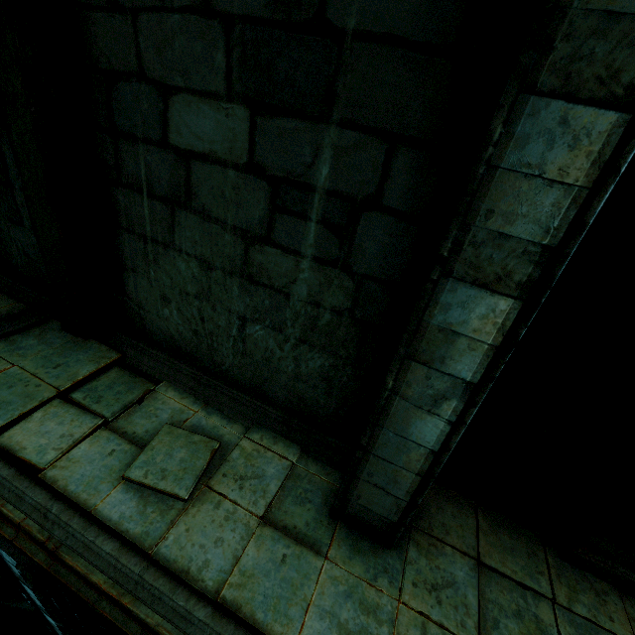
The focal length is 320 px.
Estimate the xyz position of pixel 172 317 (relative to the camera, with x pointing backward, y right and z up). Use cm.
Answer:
(-486, -223, 1)

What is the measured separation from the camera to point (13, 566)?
336 cm

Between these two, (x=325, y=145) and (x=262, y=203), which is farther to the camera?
(x=262, y=203)

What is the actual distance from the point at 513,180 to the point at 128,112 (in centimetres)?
405

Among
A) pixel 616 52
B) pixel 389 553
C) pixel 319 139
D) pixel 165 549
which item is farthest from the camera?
pixel 389 553

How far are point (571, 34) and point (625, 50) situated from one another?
271 mm

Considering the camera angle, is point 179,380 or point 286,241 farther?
point 179,380

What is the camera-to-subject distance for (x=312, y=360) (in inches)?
163

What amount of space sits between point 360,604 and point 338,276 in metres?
3.27

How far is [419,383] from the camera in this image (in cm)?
273

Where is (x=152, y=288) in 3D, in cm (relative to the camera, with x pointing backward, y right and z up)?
(-476, -248, 44)

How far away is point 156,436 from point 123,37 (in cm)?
448

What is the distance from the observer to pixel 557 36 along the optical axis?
5.58ft

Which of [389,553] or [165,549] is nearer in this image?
[165,549]

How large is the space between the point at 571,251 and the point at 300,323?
2719 millimetres

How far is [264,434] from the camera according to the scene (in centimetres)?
449

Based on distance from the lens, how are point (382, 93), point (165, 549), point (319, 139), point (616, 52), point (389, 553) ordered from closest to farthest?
point (616, 52), point (382, 93), point (319, 139), point (165, 549), point (389, 553)

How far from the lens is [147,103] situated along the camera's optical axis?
3.49 m

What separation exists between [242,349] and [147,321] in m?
1.83

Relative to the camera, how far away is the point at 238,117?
3166 mm

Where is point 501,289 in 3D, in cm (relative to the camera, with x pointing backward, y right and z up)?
(-223, 129, 20)

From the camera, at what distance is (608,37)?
163 centimetres

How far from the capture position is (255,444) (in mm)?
4316
